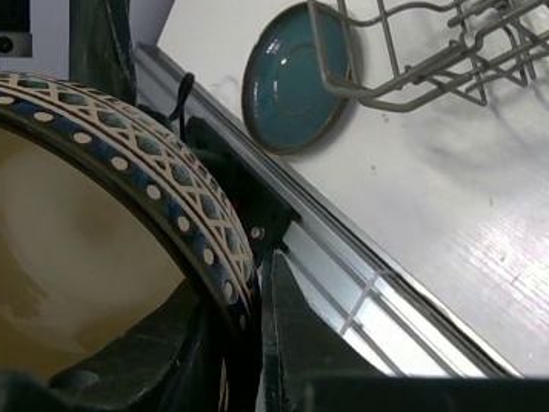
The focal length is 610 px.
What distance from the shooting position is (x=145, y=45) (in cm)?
79.0

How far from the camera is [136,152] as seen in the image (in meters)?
0.107

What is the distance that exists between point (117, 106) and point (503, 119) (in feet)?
1.115

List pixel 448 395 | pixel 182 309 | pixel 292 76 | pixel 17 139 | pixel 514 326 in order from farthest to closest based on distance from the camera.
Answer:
pixel 292 76 → pixel 514 326 → pixel 17 139 → pixel 182 309 → pixel 448 395

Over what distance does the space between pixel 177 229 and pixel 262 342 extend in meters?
0.027

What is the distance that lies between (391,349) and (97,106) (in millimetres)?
373

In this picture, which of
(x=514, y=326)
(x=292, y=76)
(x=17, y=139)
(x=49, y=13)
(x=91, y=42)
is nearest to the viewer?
(x=17, y=139)

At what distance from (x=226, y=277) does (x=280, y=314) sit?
0.61 inches

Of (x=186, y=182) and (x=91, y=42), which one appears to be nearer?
(x=186, y=182)

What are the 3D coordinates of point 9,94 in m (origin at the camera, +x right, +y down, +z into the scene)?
(-0.046, -0.020, 0.104)

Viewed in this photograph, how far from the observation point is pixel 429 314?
425 mm

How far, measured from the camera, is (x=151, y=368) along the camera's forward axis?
7.7 centimetres

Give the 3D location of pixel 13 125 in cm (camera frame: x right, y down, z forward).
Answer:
(-4.4, -1.4, 10.0)

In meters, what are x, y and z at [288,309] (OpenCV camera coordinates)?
(0.002, 0.017, 0.101)

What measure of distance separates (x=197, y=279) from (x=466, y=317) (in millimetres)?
335

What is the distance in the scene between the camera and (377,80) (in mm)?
488

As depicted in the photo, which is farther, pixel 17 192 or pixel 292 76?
pixel 292 76

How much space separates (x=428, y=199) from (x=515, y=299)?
0.308 feet

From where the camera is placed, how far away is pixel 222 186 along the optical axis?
578mm

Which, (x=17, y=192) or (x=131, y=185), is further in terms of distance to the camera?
(x=17, y=192)

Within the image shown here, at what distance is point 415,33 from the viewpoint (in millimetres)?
463

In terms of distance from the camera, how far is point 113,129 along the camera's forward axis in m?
0.108

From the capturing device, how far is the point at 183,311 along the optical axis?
10.1 cm
